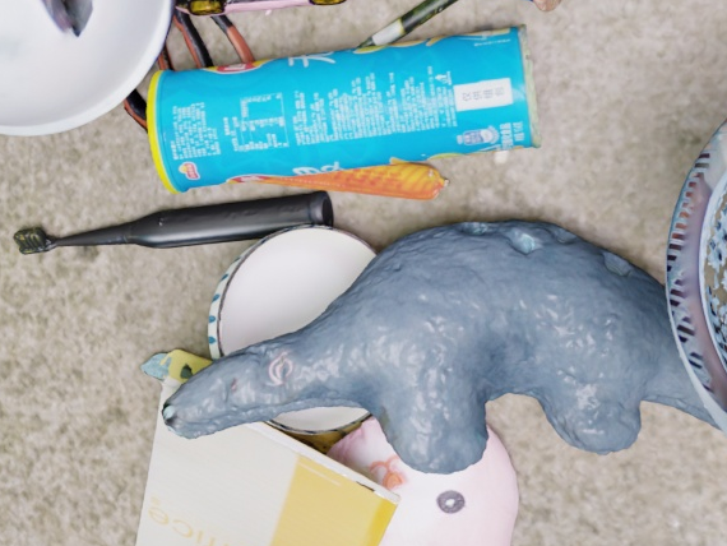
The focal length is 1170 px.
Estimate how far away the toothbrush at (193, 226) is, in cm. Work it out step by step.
Edge pixels: (18, 246), (332, 210)
Actual size parallel to the image plane ≈ 19.8 cm
Apparent size = sqrt((332 - 18)^2 + (246 - 210)^2) = 316 px
Depth = focal length * actual size / apparent size = 1170 * 19.8 / 316 = 73.3 cm
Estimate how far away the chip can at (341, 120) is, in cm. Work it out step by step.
Edge pixels: (147, 135), (532, 87)
Actual size parallel to the image plane ≈ 21.7 cm
Apparent size = sqrt((532 - 147)^2 + (135 - 87)^2) = 388 px
Depth = focal length * actual size / apparent size = 1170 * 21.7 / 388 = 65.4 cm
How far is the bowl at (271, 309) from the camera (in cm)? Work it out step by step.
Edge pixels: (303, 226), (303, 438)
Actual size parallel to the image plane ≈ 12.4 cm
Apparent size = 438 - 226 = 212 px
Depth = focal length * actual size / apparent size = 1170 * 12.4 / 212 = 68.4 cm
